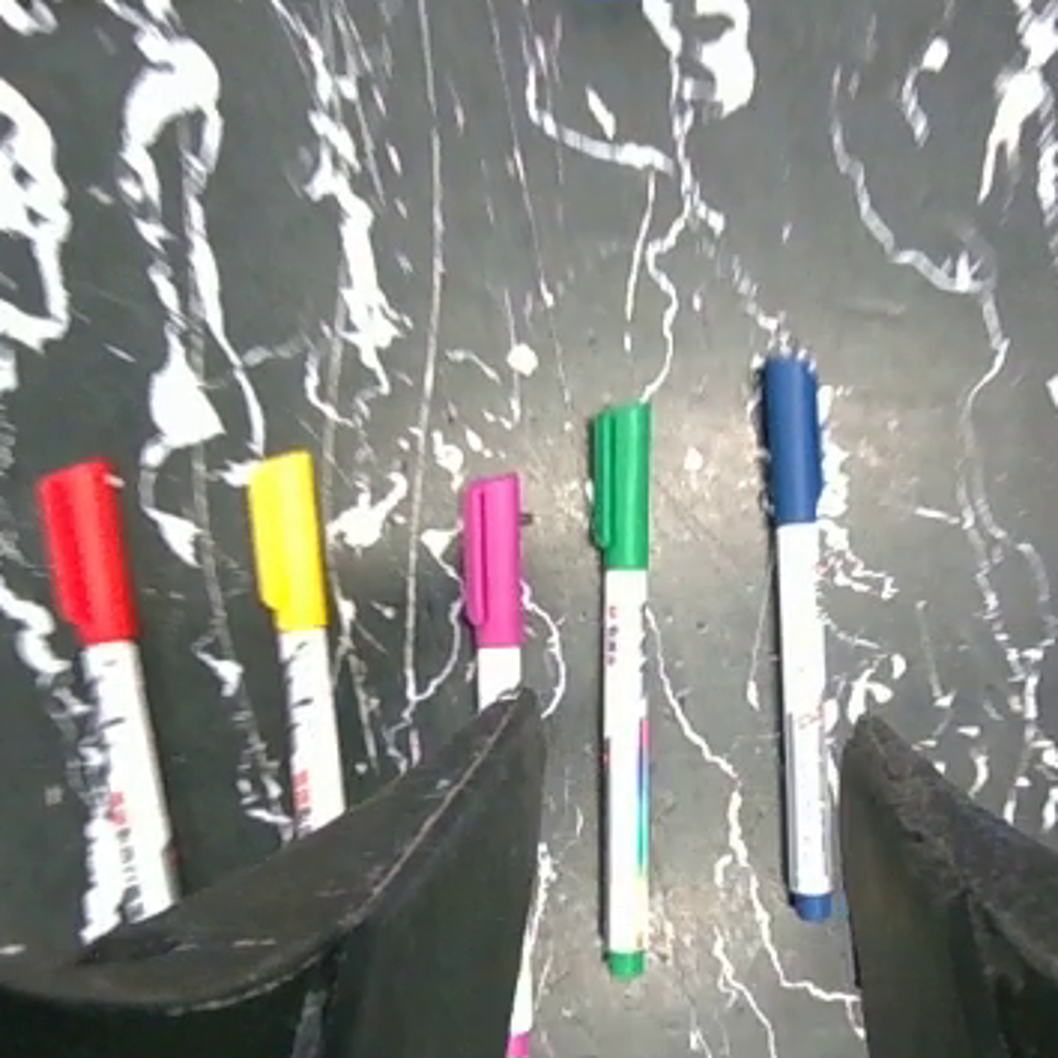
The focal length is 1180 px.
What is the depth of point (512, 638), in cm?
27.8
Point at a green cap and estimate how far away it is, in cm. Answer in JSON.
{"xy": [623, 428], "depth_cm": 28.1}
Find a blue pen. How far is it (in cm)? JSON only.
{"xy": [790, 384], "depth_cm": 29.0}
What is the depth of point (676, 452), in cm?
29.5
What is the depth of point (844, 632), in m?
0.30
